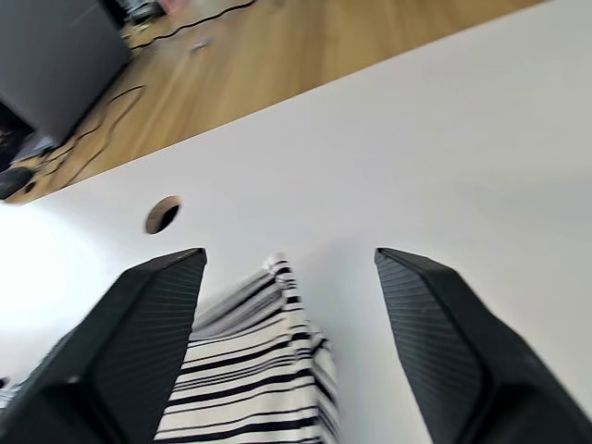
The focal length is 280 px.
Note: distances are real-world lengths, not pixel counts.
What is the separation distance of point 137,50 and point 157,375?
954 mm

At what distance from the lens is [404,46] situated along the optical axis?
27.4cm

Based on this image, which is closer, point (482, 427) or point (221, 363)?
point (482, 427)

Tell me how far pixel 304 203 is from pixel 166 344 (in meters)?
0.16

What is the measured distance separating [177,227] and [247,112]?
0.539ft

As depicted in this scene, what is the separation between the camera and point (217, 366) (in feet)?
0.59

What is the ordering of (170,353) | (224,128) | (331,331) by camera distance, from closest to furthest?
(170,353), (331,331), (224,128)

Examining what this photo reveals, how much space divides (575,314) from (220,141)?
1.070 feet

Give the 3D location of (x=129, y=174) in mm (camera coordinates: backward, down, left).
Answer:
(-383, -87, 224)

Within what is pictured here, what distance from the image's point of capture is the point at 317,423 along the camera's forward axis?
14.0cm

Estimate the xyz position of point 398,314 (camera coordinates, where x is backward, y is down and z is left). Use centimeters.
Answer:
(-8.8, 2.4, -3.2)

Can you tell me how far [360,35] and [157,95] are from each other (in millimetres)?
371

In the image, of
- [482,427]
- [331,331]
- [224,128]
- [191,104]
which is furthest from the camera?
[191,104]

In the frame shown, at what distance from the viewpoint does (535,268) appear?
13.7cm

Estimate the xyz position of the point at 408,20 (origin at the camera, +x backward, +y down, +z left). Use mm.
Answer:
(-293, -227, -119)

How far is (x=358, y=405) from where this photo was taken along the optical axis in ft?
0.45

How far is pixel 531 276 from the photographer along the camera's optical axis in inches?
5.36

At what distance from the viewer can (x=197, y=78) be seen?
463mm

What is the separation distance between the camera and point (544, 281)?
0.436 ft

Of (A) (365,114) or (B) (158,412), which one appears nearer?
(B) (158,412)

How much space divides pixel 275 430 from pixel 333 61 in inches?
13.64

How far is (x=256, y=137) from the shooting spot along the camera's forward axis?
0.975 feet

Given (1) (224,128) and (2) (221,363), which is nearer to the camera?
(2) (221,363)
